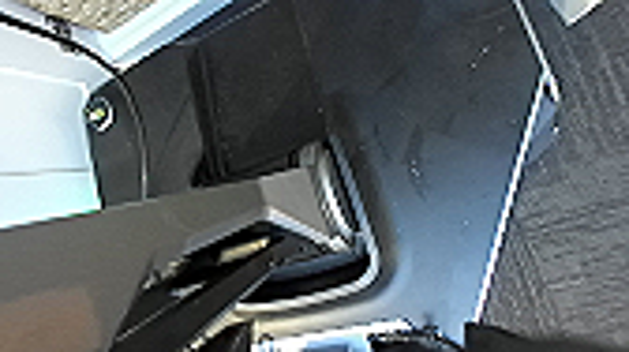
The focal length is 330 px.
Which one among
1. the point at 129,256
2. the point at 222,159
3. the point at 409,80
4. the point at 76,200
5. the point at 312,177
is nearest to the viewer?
the point at 129,256

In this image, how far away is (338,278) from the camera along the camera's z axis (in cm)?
40.7

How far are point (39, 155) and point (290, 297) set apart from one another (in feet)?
1.657

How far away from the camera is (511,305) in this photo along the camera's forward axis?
608 mm

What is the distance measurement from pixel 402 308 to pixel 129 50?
0.790 m

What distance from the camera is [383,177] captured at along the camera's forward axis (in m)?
0.390

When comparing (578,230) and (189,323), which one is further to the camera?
(578,230)

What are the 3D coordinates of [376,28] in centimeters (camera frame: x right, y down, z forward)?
(8.7, -18.5, 39.9)

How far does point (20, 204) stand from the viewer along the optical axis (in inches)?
20.44

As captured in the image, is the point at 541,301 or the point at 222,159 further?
the point at 541,301

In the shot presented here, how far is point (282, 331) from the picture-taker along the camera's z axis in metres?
0.425

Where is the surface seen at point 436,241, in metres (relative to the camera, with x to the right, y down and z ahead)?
(0.148, 0.071, 0.369)

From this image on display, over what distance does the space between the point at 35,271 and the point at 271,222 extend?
17.5cm

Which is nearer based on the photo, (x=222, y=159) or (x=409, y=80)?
(x=409, y=80)

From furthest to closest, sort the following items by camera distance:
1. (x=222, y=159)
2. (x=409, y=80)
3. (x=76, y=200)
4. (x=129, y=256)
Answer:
(x=76, y=200) → (x=222, y=159) → (x=409, y=80) → (x=129, y=256)

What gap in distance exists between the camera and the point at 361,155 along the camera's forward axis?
0.399m

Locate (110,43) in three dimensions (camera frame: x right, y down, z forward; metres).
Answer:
(-0.452, -0.316, 0.754)

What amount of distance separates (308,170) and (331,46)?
193 mm

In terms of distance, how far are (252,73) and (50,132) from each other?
1.320ft

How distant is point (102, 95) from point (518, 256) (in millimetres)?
788

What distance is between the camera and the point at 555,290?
0.582 meters

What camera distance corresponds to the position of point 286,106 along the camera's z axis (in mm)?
469

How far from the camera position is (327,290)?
393mm
